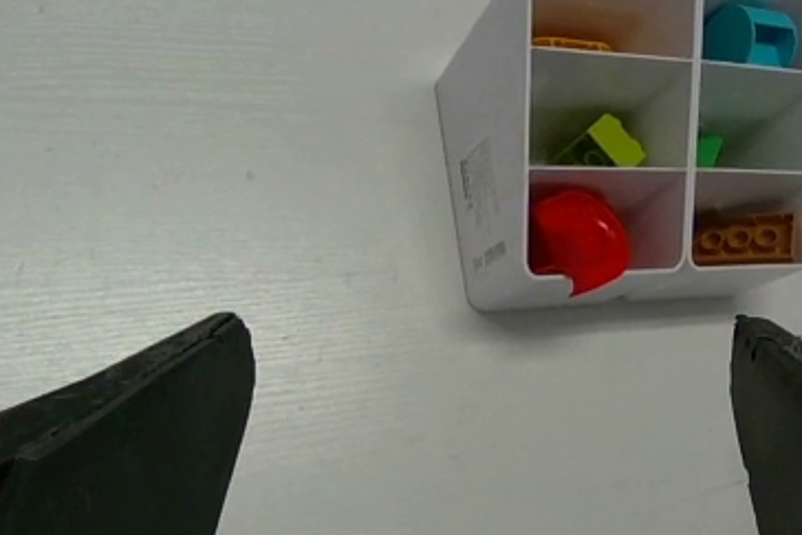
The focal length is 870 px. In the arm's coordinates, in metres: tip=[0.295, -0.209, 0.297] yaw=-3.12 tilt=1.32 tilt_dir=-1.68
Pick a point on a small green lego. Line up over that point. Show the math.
Small green lego: pixel (607, 144)
Going straight down, the gripper lands at: (218, 499)
Offset right in the image ≈ 0.160 m
Offset up in the image ≈ 0.181 m
Image right, in the arm's axes = (cos(yaw), sin(yaw)) = (cos(-3.12), sin(-3.12)) = (-1.000, -0.022)
Image up, in the arm's axes = (-sin(yaw), cos(yaw)) = (0.022, -1.000)
Move = offset right × image right + offset up × image up = 0.160 × (-1.000, -0.022) + 0.181 × (0.022, -1.000) = (-0.156, -0.185) m
Target = tip + move = (0.295, -0.209) + (-0.156, -0.185) = (0.139, -0.394) m
Length of the move = √((-0.156)² + (-0.185)²) = 0.242 m
Lined up already (within 0.02 m)? 0.242 ≥ 0.02, so no
